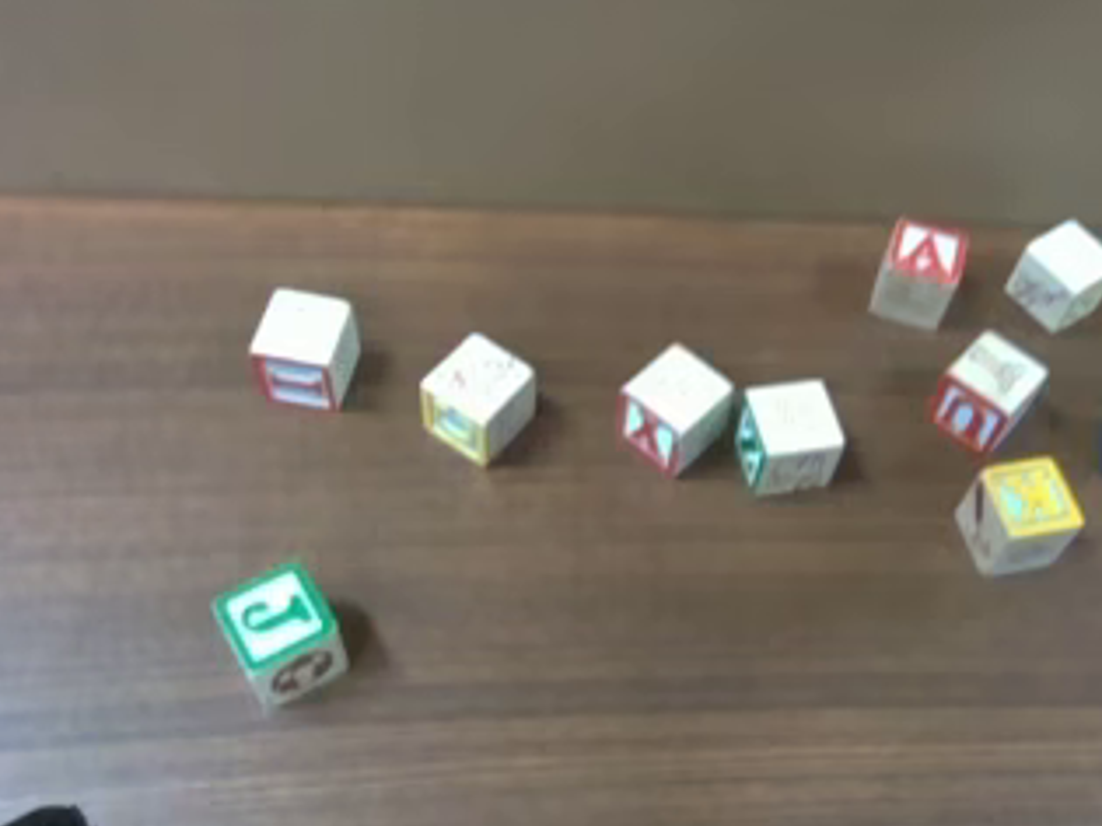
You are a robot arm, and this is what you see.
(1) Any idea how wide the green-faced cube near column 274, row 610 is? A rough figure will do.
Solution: About 30 millimeters, judging by the image.
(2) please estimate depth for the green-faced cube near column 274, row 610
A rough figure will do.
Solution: Estimated at 353 millimeters.
